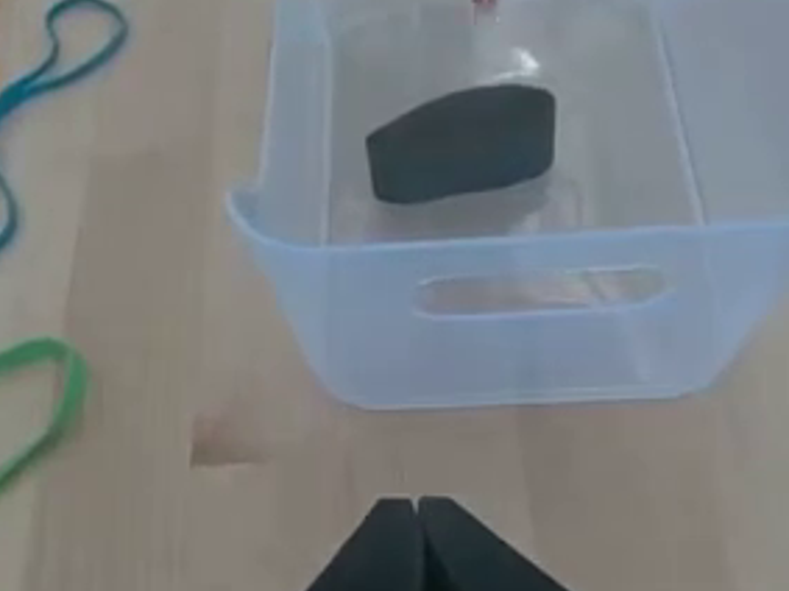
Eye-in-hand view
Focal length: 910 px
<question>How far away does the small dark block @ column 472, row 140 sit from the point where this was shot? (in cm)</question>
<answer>28 cm</answer>
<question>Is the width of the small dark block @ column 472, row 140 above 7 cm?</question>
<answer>No</answer>
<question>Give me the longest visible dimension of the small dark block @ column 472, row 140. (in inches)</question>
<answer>2 in</answer>
